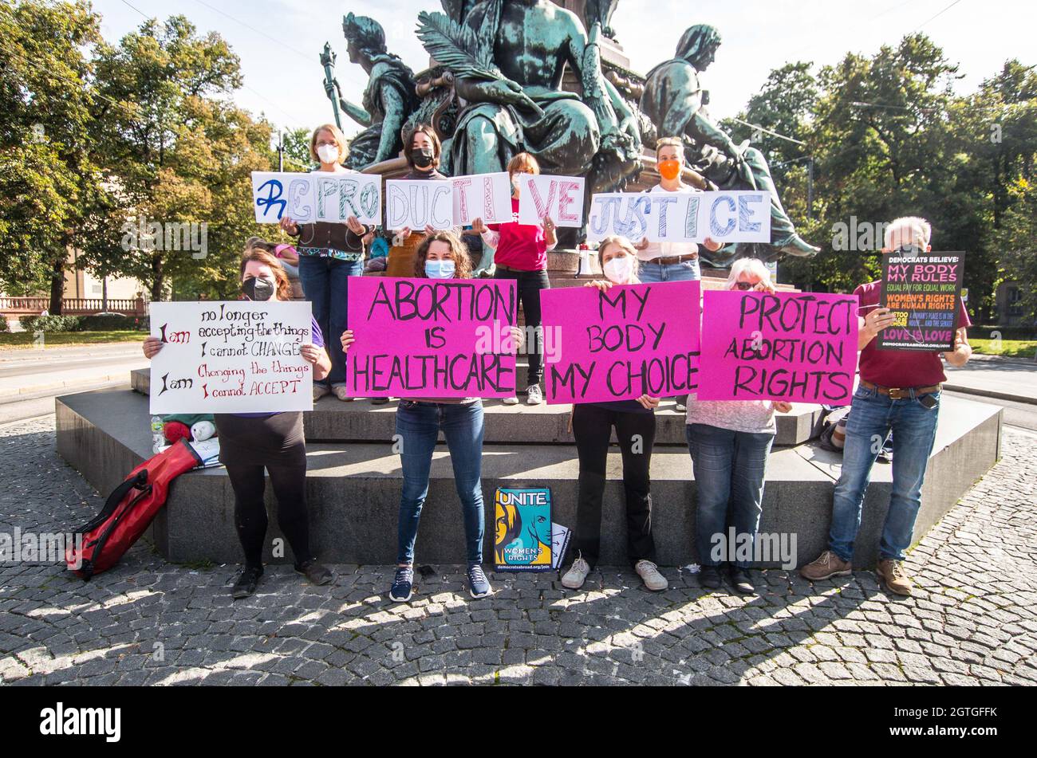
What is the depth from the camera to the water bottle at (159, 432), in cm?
453.9
